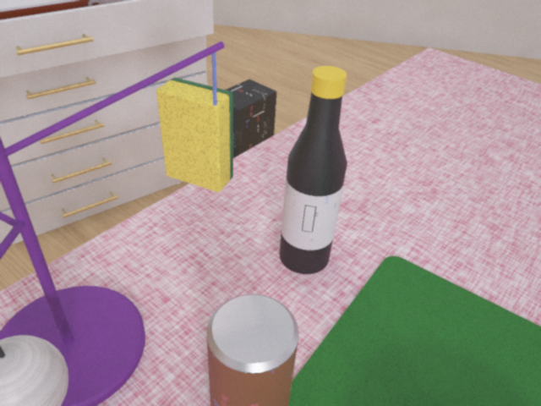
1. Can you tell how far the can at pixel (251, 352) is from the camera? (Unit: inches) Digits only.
12.7
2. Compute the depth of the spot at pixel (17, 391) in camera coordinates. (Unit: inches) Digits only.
12.0
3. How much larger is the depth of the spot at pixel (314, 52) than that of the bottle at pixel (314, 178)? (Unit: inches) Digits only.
84.5
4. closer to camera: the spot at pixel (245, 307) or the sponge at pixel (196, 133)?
spot at pixel (245, 307)
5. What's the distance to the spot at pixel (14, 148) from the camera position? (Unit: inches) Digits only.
12.4
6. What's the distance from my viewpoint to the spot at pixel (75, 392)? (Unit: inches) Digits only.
16.1
